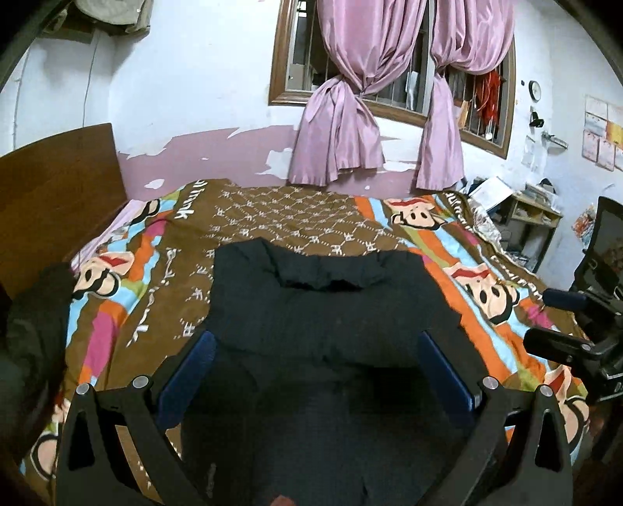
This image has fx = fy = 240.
Q: Estimate depth: the dark garment at pixel (x=331, y=323).
A: around 36.3 cm
Q: Looking at this photo, would you say the spot at (x=402, y=85) is nearer to the camera than the spot at (x=305, y=306)? True or false?
A: false
Q: Please tell me the depth of the spot at (x=264, y=81) as seen from the camera.
A: around 90.1 cm
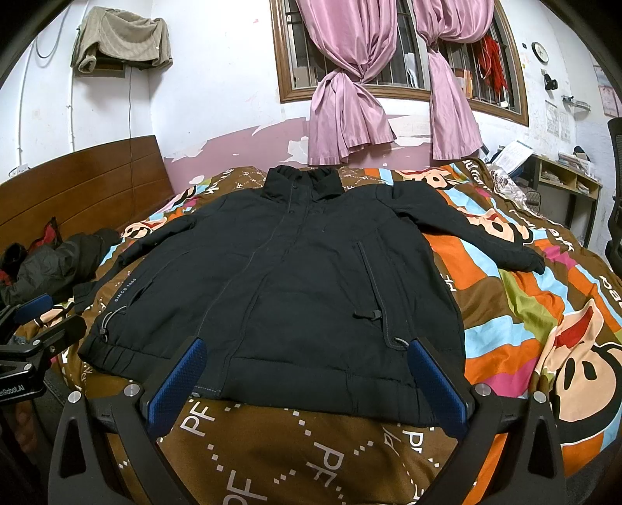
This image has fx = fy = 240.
Q: Estimate depth: the large black jacket at pixel (x=311, y=280).
A: around 27.5 cm
Q: Looking at this photo, would you say the spot at (x=154, y=389) is nearer to the camera than the spot at (x=344, y=309)? True or false?
A: true
Q: Please tell me the depth of the spot at (x=298, y=232) as seen from the camera.
A: around 48.2 cm
